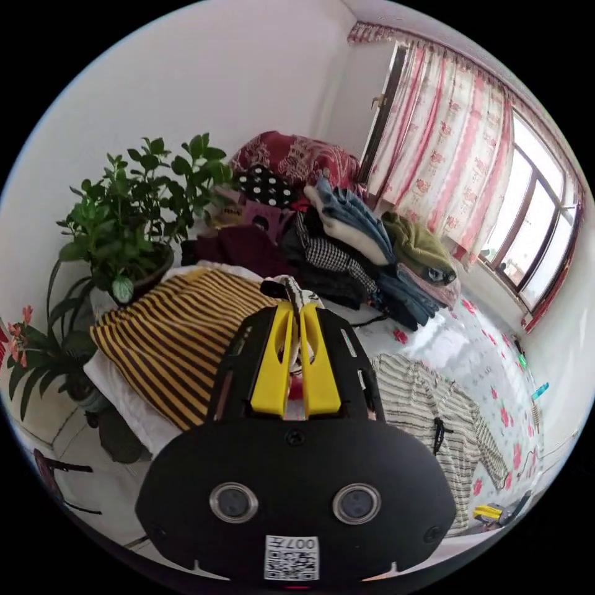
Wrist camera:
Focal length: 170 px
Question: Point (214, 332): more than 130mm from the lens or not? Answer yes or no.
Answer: Yes

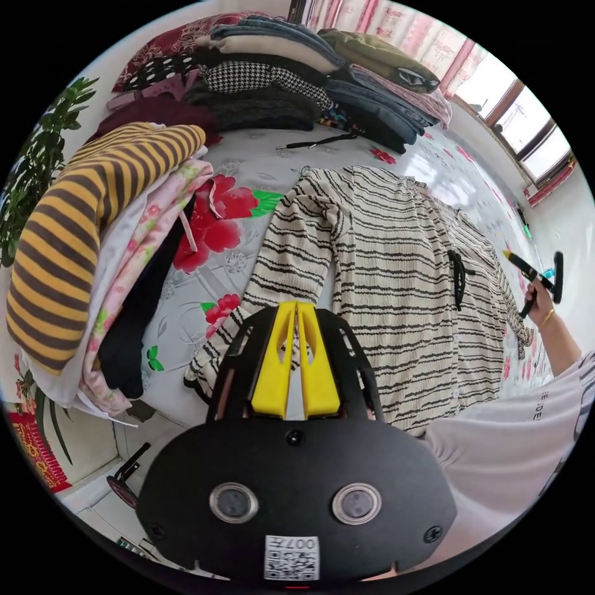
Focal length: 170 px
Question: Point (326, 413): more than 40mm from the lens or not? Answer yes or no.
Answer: Yes

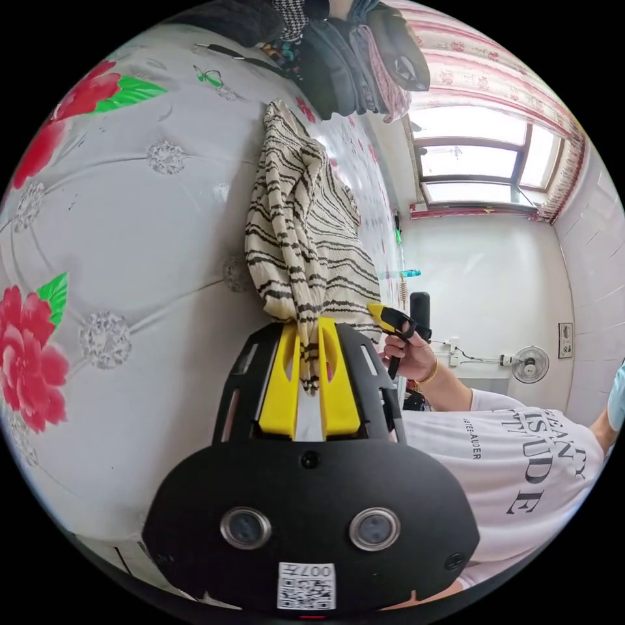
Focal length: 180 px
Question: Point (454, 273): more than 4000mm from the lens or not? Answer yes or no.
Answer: No

